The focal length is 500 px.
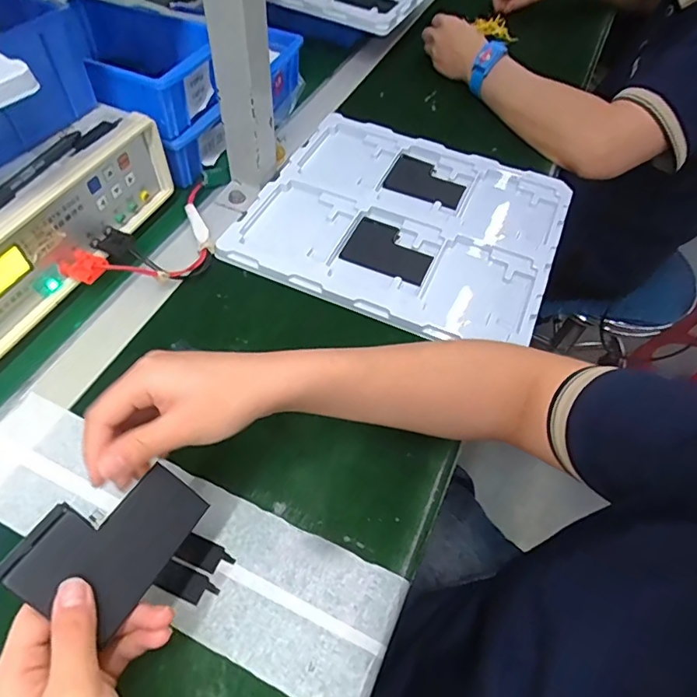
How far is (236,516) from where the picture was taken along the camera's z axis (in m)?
0.370

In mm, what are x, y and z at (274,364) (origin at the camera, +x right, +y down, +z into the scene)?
(-46, 10, 310)

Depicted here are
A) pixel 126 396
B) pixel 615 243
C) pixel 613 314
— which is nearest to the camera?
pixel 126 396

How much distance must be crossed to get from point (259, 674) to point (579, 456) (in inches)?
9.69

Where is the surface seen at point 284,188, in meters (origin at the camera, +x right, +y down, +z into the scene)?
(-0.073, -0.182, 0.571)

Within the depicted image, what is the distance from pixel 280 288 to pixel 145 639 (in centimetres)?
31.2

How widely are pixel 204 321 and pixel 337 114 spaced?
13.68 inches

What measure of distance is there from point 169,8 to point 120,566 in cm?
80.2

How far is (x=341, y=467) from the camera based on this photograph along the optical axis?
1.296 feet

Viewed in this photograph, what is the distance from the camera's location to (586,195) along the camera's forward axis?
731 millimetres

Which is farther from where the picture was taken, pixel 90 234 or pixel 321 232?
pixel 321 232

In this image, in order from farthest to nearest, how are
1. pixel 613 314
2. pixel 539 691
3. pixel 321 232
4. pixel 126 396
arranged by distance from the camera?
pixel 613 314
pixel 321 232
pixel 126 396
pixel 539 691

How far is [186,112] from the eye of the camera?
0.511 metres

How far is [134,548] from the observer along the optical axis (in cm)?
27.9

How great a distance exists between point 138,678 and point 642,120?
2.290ft

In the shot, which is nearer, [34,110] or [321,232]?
[34,110]

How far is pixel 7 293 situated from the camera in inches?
16.26

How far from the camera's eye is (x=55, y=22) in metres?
0.403

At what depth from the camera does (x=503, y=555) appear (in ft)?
1.901

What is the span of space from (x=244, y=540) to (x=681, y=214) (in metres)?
0.760

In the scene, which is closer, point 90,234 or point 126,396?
point 126,396

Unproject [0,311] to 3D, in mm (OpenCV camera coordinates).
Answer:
(-286, -30, 411)

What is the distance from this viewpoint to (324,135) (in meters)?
0.623
